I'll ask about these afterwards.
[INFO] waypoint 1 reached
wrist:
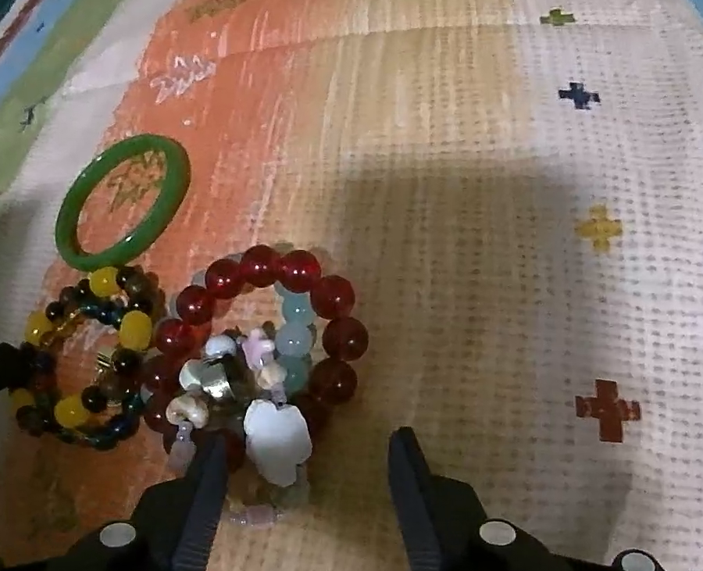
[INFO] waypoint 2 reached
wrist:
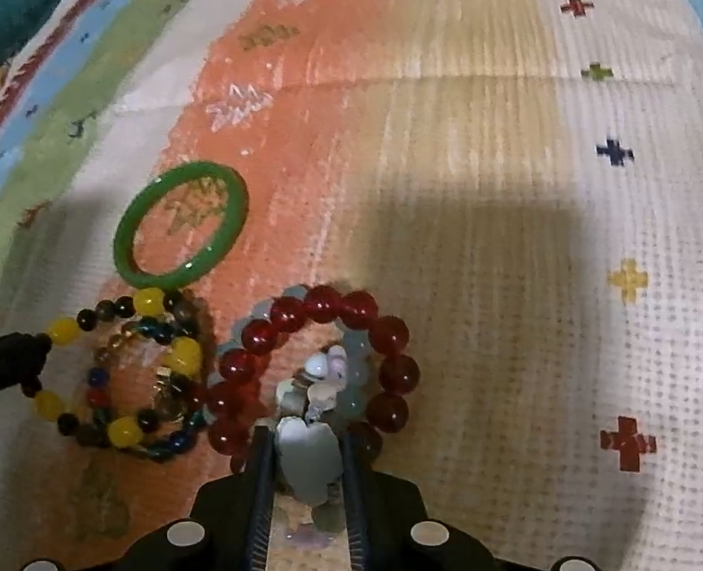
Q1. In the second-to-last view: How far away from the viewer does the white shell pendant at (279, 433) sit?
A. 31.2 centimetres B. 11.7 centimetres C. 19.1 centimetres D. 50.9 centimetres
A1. B

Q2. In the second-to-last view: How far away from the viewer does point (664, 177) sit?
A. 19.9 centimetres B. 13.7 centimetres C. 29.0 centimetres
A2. B

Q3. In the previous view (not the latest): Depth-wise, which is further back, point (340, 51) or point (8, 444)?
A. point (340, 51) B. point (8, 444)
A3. A

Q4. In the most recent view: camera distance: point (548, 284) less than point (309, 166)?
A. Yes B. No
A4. A

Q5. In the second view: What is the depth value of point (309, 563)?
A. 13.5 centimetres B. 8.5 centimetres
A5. A

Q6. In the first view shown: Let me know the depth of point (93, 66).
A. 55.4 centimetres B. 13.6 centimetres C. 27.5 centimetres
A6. C

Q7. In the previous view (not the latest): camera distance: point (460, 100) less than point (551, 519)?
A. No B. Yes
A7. A

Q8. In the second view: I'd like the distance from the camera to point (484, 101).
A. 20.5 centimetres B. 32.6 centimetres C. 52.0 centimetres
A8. A

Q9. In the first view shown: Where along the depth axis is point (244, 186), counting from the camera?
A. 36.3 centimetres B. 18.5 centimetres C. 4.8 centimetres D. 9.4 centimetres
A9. B

